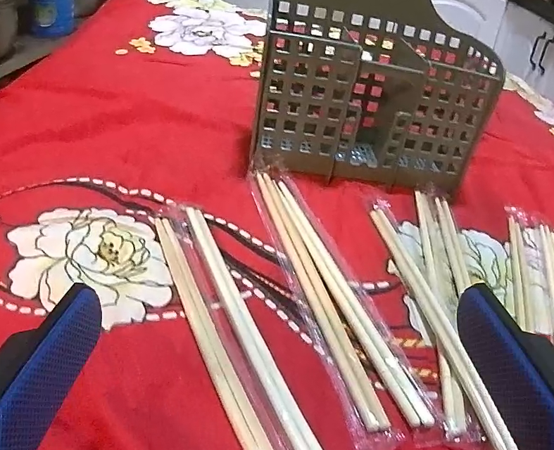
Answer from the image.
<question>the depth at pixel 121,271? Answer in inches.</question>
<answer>It's 8.6 in away.</answer>
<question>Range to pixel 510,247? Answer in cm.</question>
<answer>Somewhere near 29.1 cm.</answer>
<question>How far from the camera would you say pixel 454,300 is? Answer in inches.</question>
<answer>That's 9.5 in.</answer>
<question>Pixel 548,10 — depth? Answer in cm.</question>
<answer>I'd estimate 97.8 cm.</answer>
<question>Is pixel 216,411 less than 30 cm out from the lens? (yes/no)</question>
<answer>yes</answer>
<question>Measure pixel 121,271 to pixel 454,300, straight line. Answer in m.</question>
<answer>Roughly 0.189 m in a straight line.</answer>
